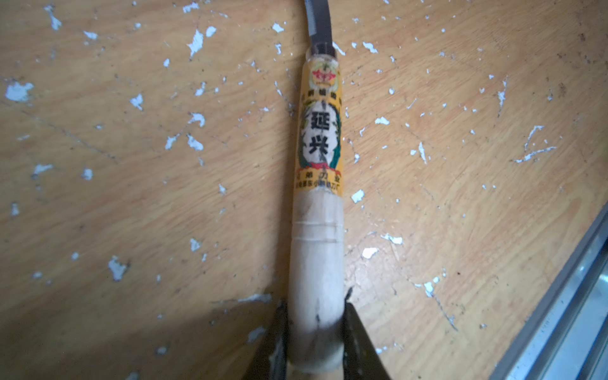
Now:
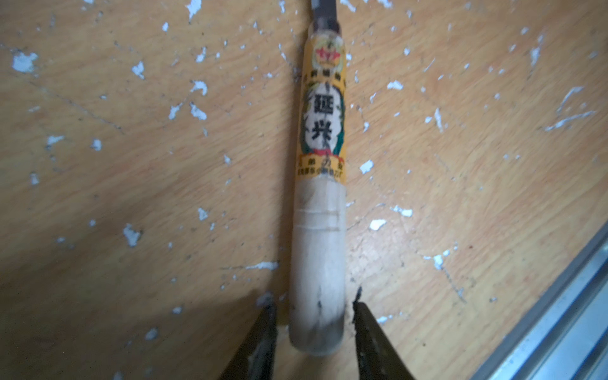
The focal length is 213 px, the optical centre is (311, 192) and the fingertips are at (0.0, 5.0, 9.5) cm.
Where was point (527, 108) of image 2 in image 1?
[499, 142]
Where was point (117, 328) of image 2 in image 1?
[92, 373]
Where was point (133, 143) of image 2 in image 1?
[126, 173]
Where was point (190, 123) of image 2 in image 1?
[187, 153]
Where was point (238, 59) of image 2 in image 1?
[236, 94]
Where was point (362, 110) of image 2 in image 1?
[352, 143]
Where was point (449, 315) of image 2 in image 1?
[442, 344]
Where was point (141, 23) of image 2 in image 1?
[142, 59]
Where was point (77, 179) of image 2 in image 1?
[62, 209]
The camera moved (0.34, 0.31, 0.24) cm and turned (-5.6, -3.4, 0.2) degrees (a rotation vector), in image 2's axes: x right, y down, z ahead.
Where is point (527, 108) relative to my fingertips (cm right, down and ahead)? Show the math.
Same point in image 1: (499, 142)
Lens distortion: small
With the camera's turn undone = (499, 142) rotated by (5.6, 3.4, -0.2) degrees = (529, 115)
Parallax in y = 115 - 108 = 7 px, too small to triangulate
Depth ≈ 14.3 cm
Right of the camera ≈ 14.5 cm
Down from the camera ≈ -5.3 cm
Offset = (right, down, depth) - fingertips = (14.5, -5.3, 14.3) - (0.0, 5.0, 9.5) = (14.5, -10.3, 4.8) cm
Between the fingers? no
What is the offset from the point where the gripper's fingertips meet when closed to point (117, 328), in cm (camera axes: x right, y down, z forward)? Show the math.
Same point in image 1: (92, 373)
Lens distortion: small
With the camera's turn undone = (92, 373) rotated by (5.6, 3.4, -0.2) degrees = (131, 332)
Parallax in x = 131 - 117 = 14 px
Pixels from centre = 131 - 311 = -180 px
Depth = (focal length · move right - pixels from centre · move ahead) / parallax = (213 · 0.34 - (-180) · 0.24) / 14 = (72.42 - (-43.2)) / 14 = 115.62 / 14 = 8.3 cm
Right of the camera ≈ -7.6 cm
Down from the camera ≈ 4.9 cm
Offset = (right, down, depth) - fingertips = (-7.6, 4.9, 8.3) - (0.0, 5.0, 9.5) = (-7.6, -0.1, -1.2) cm
Between the fingers? no
